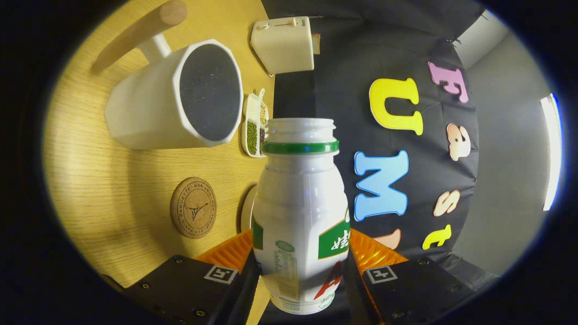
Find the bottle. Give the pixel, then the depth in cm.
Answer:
(300, 211), 7.9 cm

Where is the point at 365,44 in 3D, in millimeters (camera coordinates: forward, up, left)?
(621, 671, -361)

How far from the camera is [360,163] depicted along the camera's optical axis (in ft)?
2.25

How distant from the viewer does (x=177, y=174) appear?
6.96 inches

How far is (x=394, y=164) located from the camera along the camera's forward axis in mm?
662

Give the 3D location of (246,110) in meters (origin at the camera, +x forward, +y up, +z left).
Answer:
(0.343, 0.121, 0.089)

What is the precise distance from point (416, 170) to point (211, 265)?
0.84 meters

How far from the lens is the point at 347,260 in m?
0.09

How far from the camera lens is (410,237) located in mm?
677

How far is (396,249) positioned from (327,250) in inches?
36.98

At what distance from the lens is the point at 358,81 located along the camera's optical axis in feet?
2.15

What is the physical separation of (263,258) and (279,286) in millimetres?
31

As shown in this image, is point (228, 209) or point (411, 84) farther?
point (411, 84)

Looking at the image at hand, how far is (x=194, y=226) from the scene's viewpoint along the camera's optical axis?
187 mm

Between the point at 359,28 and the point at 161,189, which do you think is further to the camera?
the point at 359,28

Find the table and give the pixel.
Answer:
[90, 172]

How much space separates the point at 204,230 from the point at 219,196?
71 millimetres

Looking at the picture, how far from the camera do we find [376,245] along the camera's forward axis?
0.10m

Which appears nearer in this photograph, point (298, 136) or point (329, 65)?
point (298, 136)
